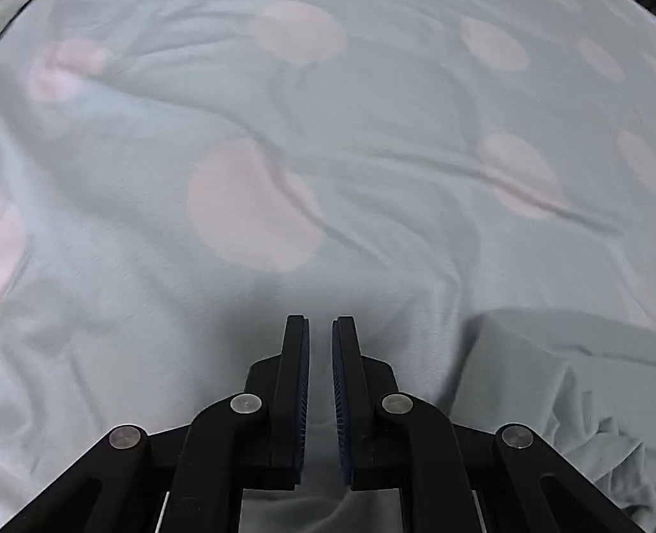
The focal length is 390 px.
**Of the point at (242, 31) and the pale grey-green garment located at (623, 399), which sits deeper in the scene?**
The point at (242, 31)

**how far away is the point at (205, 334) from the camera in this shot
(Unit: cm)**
16.0 cm

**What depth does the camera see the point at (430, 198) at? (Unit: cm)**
20.3 cm

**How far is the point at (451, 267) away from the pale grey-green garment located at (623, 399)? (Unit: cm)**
14.9 cm

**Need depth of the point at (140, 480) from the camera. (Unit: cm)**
6.2 cm

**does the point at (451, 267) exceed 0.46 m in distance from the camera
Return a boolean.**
False

